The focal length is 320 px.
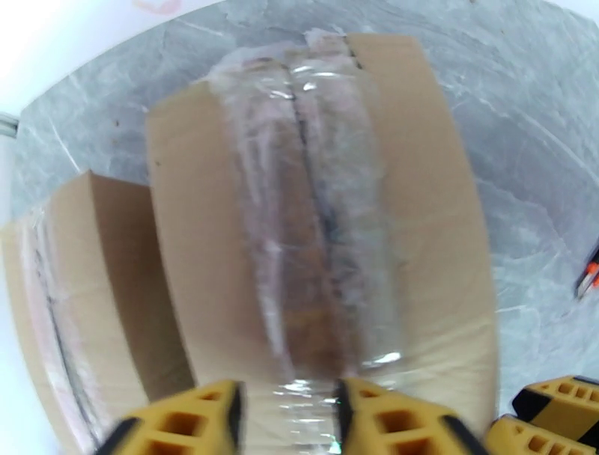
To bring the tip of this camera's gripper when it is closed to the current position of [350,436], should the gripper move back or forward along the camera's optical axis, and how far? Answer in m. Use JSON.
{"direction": "back", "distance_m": 0.020}

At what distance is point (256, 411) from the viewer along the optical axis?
118 mm

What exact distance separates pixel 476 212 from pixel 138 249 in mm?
165

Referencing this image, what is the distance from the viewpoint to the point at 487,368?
105 mm

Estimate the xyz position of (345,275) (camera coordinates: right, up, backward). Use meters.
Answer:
(0.018, -0.014, -0.109)

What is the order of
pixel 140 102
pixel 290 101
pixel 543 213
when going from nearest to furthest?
1. pixel 290 101
2. pixel 543 213
3. pixel 140 102

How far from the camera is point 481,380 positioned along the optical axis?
0.10 m

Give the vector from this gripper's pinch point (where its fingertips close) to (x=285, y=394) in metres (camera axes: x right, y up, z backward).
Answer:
(-0.005, -0.014, -0.021)

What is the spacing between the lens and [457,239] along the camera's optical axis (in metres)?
0.11

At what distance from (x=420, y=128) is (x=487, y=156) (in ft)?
0.68

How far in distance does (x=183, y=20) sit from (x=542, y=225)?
48.5 cm

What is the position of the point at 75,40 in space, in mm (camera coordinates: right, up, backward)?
(-303, 270, -281)

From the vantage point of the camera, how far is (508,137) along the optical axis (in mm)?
252

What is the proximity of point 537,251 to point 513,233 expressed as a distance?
39 millimetres

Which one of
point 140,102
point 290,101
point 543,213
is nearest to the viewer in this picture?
point 290,101

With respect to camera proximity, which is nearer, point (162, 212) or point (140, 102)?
point (162, 212)

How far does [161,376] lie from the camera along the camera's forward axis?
0.14 metres

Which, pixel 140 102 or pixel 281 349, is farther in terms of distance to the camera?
pixel 140 102

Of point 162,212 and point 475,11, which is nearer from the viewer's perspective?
point 162,212

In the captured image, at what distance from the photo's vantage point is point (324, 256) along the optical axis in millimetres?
109

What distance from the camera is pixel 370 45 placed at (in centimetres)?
11.4

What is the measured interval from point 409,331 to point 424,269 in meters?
0.02

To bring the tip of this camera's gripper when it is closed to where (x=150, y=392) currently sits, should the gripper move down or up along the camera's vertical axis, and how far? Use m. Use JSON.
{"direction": "down", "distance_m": 0.031}

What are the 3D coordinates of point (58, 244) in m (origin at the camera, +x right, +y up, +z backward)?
(-0.132, -0.005, -0.138)

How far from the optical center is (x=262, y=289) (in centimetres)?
11.1

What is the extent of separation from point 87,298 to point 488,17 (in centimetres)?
48.0

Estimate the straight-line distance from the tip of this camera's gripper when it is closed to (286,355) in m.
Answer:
0.02
